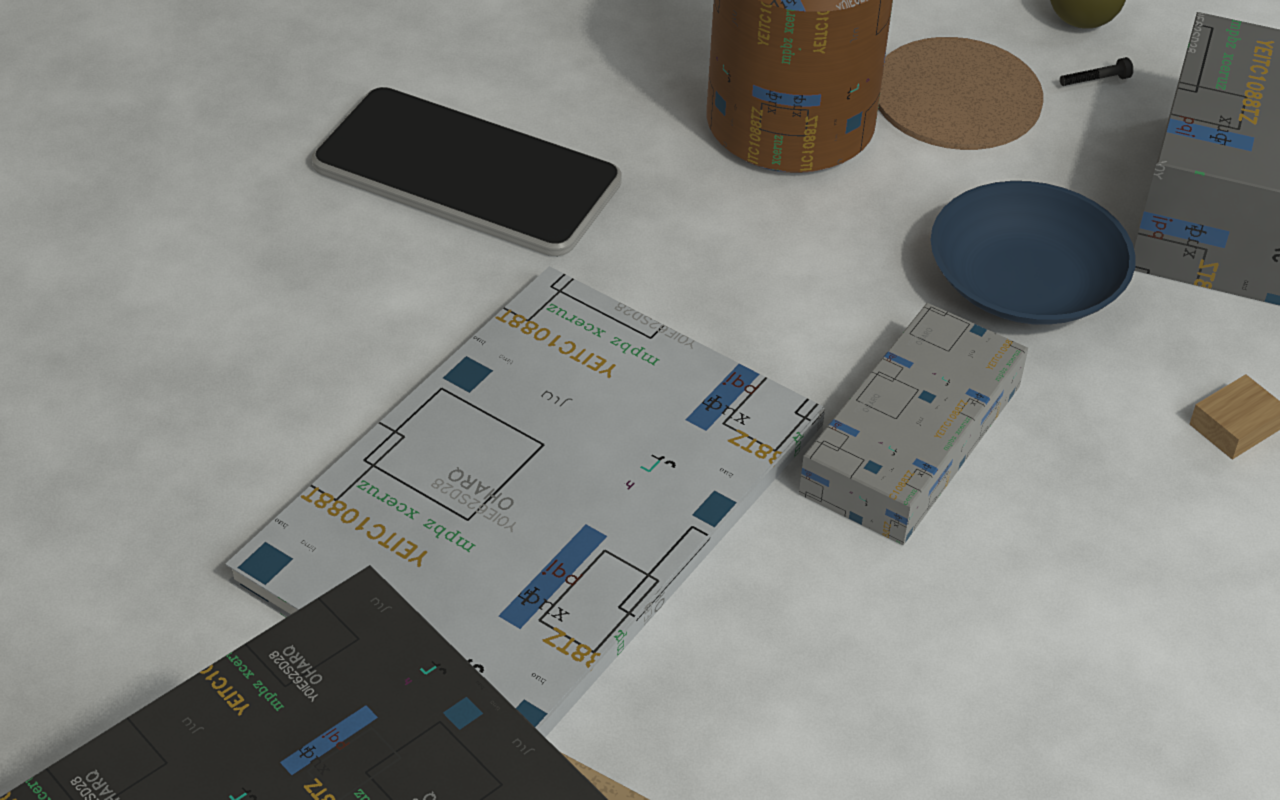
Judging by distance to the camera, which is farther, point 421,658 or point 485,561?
point 485,561

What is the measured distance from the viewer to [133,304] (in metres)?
1.039

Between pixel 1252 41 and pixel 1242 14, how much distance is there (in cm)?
14.0

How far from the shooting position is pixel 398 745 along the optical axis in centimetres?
68.7

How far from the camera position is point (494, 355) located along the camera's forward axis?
100.5 cm

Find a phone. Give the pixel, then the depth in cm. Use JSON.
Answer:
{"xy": [468, 170], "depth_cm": 110.0}

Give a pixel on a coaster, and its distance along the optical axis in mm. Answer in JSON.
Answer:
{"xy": [959, 93], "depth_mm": 1160}

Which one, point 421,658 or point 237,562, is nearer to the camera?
point 421,658

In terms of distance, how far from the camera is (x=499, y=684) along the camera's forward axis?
87.8 centimetres

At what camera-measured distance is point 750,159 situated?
111.2cm

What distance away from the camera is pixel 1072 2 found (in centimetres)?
118.3

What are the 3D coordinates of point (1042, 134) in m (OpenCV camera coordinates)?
(0.212, -0.140, 1.145)

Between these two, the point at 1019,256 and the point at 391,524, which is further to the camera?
the point at 1019,256

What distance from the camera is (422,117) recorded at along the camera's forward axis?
1127mm

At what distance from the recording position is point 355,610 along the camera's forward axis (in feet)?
2.373

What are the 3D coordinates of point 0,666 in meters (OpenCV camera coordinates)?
(-0.262, 0.109, 0.892)

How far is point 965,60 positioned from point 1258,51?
0.534 ft

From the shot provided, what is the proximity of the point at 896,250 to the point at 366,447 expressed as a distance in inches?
11.43

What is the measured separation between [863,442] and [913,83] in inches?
11.29
